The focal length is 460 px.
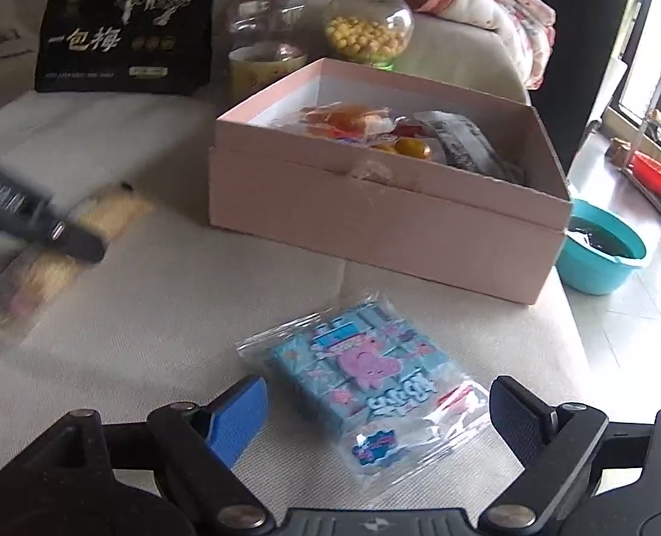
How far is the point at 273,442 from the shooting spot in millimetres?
167

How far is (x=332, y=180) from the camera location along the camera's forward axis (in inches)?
9.27

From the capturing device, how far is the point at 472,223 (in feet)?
0.746

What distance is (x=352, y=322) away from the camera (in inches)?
7.93

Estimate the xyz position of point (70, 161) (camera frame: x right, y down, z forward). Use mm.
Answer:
(-220, -88, 332)

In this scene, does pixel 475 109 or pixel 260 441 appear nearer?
pixel 260 441

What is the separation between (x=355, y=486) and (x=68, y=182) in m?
0.296

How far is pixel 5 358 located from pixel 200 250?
0.127m

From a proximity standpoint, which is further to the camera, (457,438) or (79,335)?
(79,335)

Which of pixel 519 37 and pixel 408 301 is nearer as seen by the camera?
pixel 408 301

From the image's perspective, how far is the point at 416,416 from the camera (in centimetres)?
16.4

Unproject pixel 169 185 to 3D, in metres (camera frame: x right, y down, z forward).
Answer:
(-0.117, -0.060, 0.315)

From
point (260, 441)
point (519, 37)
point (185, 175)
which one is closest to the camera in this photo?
point (260, 441)

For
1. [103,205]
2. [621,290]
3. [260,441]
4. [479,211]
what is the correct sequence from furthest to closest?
[621,290], [103,205], [479,211], [260,441]

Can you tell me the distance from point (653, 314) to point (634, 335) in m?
0.181

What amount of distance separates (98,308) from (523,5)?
0.577m

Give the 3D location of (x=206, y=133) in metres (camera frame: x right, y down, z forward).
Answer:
(-0.115, -0.122, 0.397)

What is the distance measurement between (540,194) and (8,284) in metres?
0.285

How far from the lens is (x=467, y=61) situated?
435 millimetres

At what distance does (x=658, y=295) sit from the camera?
130.0cm

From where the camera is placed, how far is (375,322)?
0.668 ft

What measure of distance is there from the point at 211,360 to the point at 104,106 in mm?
379

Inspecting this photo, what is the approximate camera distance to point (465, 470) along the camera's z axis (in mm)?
163
